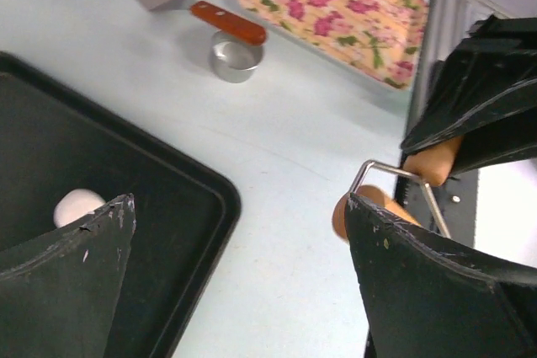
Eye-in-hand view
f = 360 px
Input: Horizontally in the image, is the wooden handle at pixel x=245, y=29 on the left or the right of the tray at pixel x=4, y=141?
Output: Right
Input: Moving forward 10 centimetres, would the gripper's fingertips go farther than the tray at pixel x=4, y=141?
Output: No
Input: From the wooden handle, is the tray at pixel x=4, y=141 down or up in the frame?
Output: Down
